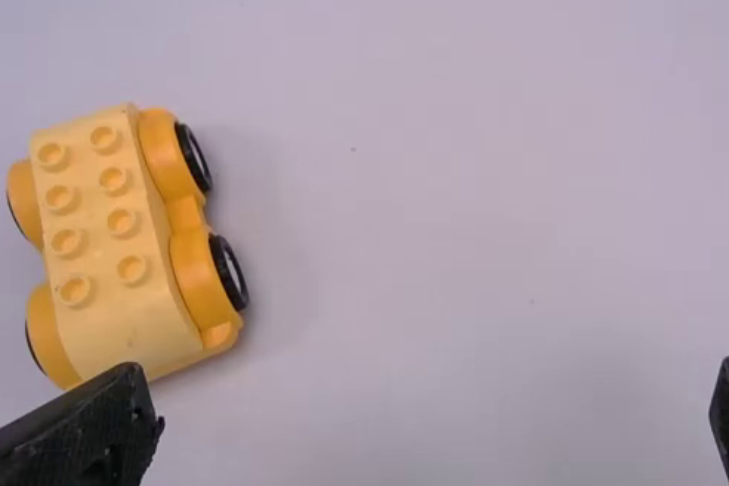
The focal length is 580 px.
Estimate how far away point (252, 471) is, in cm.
18.1
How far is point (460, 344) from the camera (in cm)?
20.0
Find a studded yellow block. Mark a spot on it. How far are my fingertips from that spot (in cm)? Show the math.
Where the fingertips would meet: at (433, 394), depth ~ 9.5 cm
Studded yellow block: at (107, 197), depth ~ 17.7 cm
Ahead = object depth - fingertip depth = 17.7 - 9.5 = 8.2 cm
Right of the fingertips ~ -10.0 cm
Down from the fingertips ~ -3.0 cm
Total distance = sqrt(ahead**2 + right**2 + down**2) = sqrt(8.2**2 + (-10.0)**2 + (-3.0)**2) = 13.3 cm
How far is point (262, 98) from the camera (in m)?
0.241
